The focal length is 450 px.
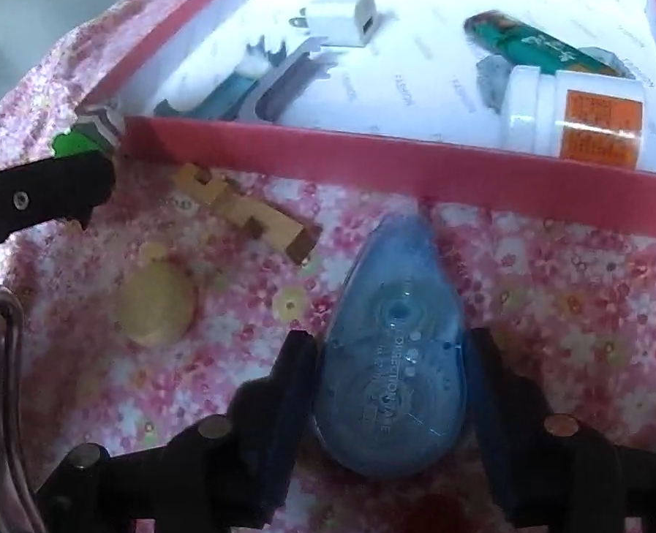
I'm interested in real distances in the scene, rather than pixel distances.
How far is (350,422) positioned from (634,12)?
251 mm

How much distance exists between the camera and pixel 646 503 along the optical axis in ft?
0.194

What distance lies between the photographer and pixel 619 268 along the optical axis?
119 mm

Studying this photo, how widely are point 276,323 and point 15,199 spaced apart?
0.091 metres

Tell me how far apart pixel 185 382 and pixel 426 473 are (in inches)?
3.23

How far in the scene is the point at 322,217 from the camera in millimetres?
161

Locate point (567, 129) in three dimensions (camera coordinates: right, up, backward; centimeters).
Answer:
(6.5, 3.7, -10.6)

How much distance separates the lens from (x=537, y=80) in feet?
0.366

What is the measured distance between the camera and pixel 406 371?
0.111 meters

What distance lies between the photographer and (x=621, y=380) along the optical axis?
10.4 cm

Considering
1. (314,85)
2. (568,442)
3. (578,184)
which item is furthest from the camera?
(314,85)

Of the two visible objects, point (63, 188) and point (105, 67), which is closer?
point (63, 188)

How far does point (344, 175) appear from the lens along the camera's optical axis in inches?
6.20

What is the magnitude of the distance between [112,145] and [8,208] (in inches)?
1.92

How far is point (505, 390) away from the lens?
8.9cm

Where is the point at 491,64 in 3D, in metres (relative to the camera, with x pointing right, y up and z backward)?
(0.068, 0.086, -0.169)

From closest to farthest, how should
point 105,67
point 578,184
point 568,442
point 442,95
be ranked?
point 568,442
point 578,184
point 442,95
point 105,67

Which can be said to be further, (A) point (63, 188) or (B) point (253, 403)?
(A) point (63, 188)

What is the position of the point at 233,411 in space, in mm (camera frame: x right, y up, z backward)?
(-20, -30, -90)

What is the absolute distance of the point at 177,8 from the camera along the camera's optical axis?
0.241 m

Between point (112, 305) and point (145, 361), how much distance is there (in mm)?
34

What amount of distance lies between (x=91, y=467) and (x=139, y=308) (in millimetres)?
88
